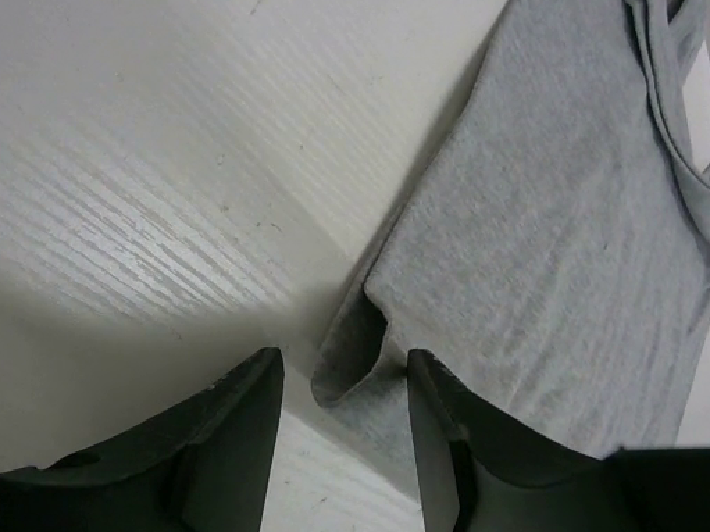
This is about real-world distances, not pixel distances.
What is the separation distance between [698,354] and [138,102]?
48.2 centimetres

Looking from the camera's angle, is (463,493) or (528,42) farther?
(528,42)

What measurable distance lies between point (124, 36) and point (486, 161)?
13.3cm

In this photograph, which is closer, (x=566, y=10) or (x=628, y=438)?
(x=566, y=10)

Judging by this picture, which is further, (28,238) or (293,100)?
(293,100)

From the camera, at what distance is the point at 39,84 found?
110 millimetres

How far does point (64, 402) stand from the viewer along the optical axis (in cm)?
11.7

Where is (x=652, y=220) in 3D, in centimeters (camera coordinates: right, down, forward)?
(18.0, -2.8, 32.7)

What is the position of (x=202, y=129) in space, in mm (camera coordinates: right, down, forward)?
(-37, -33, 134)

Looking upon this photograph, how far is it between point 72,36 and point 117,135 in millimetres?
20

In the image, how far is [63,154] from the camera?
11.4cm

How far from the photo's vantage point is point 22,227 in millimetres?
109

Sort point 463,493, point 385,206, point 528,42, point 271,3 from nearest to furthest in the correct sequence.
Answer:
point 463,493 → point 271,3 → point 385,206 → point 528,42

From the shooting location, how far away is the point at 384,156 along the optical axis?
17.7 cm

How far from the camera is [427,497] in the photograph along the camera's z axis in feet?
0.384

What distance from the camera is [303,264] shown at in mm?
159

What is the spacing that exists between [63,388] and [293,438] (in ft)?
0.226

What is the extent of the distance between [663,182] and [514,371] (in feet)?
0.583

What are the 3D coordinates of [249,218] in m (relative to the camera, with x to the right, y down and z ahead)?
(-0.028, -0.012, 0.145)

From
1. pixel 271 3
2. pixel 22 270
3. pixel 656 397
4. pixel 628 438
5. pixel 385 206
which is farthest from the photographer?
pixel 656 397

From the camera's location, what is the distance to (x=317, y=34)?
0.155m

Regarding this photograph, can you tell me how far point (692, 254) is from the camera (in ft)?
1.232

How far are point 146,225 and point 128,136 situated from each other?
0.020 metres
